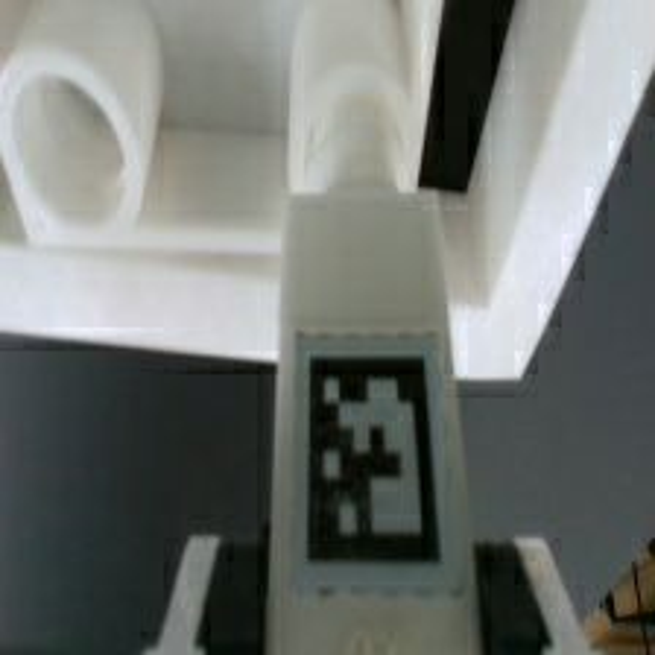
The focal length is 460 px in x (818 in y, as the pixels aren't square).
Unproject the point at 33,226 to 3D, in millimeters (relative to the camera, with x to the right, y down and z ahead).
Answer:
(-78, -14, 122)

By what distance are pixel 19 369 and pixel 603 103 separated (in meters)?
0.21

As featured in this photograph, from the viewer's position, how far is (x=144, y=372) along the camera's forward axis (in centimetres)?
19.2

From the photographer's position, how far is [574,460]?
0.752 feet

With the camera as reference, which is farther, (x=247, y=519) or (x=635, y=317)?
(x=247, y=519)

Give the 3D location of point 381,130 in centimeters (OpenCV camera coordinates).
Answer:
(1.0, -2.2, 9.4)

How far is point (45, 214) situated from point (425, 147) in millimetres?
109

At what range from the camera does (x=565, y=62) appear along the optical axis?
0.346 ft

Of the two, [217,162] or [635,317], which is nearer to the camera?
[217,162]

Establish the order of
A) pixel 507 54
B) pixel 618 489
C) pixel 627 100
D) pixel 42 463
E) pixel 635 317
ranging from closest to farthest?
pixel 627 100 → pixel 507 54 → pixel 635 317 → pixel 42 463 → pixel 618 489

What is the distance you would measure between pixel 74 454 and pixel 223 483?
67mm

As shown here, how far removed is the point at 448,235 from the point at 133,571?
0.692 ft

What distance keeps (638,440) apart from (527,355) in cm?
11.7

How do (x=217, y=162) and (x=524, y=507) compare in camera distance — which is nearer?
(x=217, y=162)

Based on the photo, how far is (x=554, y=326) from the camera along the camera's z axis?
0.19 m

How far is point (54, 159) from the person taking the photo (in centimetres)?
12.3

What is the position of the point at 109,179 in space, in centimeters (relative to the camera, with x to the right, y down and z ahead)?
(-6.2, -2.2, 12.8)

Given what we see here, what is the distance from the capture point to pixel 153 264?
128mm

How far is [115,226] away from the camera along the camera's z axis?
0.12 metres

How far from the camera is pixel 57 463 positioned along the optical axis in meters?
0.22

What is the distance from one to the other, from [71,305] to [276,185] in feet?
0.20

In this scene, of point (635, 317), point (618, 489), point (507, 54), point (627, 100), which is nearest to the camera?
point (627, 100)

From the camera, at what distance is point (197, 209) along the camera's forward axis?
13.0 centimetres
